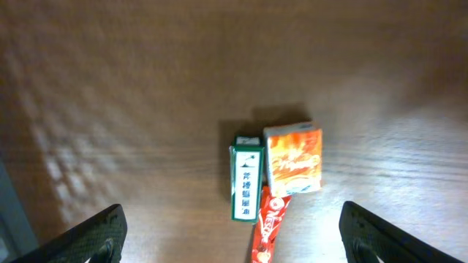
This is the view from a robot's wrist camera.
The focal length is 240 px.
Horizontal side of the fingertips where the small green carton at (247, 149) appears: right
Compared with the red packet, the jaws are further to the left in the image.
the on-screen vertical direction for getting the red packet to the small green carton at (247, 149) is up
